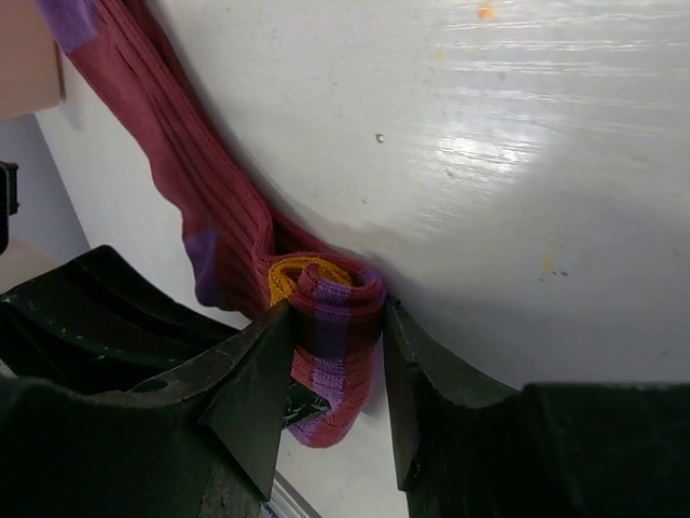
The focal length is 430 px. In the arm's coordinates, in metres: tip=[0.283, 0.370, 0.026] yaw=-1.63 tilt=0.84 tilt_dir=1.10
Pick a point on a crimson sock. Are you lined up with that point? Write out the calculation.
Crimson sock: at (226, 216)
Where the gripper would land, going straight down: (338, 309)
Gap right in the picture ≈ -0.070 m
Gap up in the picture ≈ 0.012 m
Picture right, in the arm's axes = (cos(yaw), sin(yaw)) = (cos(-1.63), sin(-1.63)) = (-0.059, -0.998)
Picture up, in the arm's axes = (-sin(yaw), cos(yaw)) = (0.998, -0.059)
Move = gap right × picture right + gap up × picture up = -0.070 × (-0.059, -0.998) + 0.012 × (0.998, -0.059) = (0.016, 0.069) m
Target = tip + move = (0.283, 0.370) + (0.016, 0.069) = (0.299, 0.439) m
Distance to move = √(0.016² + 0.069²) = 0.071 m
Lined up (within 0.02 m)? 0.071 ≥ 0.02, so no
